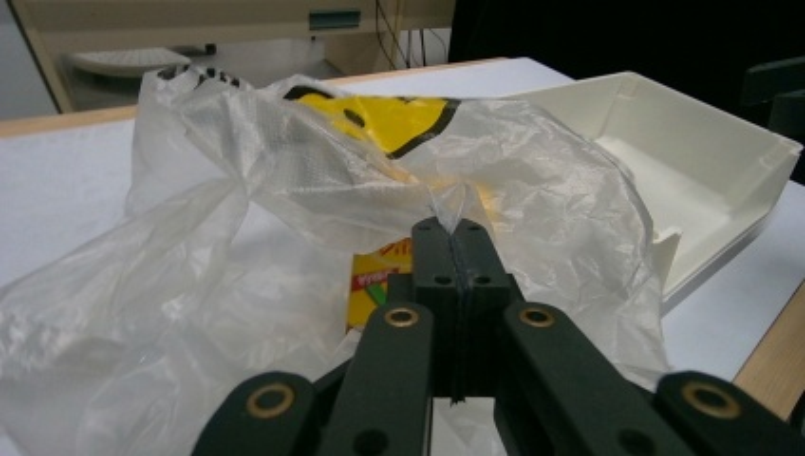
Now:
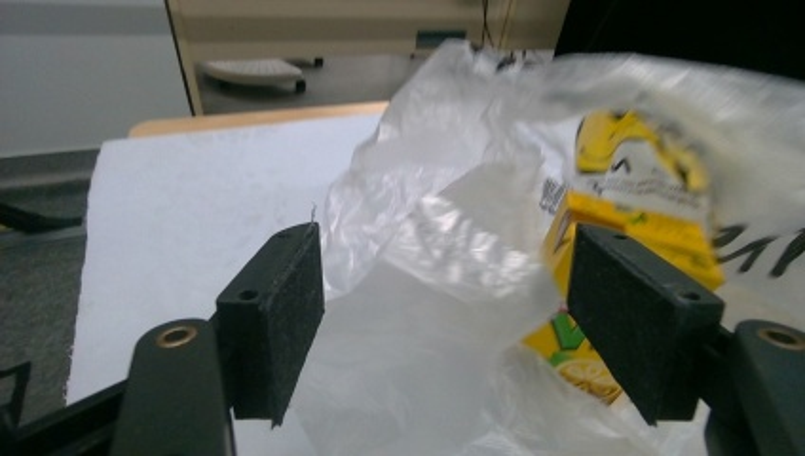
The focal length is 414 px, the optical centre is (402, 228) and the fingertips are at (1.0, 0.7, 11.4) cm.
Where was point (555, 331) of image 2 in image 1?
[374, 298]
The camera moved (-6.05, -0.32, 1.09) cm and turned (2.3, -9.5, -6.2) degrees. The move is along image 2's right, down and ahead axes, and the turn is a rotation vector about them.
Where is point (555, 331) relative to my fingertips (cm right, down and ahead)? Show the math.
Same point in image 1: (374, 298)
Lens distortion: small
With the camera's turn undone = (374, 298) rotated by (-2.3, 9.5, 6.2) degrees = (434, 316)
Parallax in x = 434 - 555 = -121 px
Pixels from centre = 434 - 402 = 32 px
Depth = (focal length * move right - pixels from centre * move ahead) / parallax = (414 * (-6.05) - 32 * 1.09) / (-121) = (-2504.7 - 34.88) / (-121) = -2539.58 / (-121) = 21.0 cm
Right of the camera = (x - centre x) * depth / focal length = (555 - 402) * 21.0 / 414 = 7.8 cm
Down from the camera = (y - centre y) * depth / focal length = (331 - 228) * 21.0 / 414 = 5.2 cm
From the fingertips = (right, down, depth) - fingertips = (7.8, 5.2, 21.0) - (1.0, 0.7, 11.4) = (6.8, 4.5, 9.6) cm
Would the fingertips close on that exact spot? no
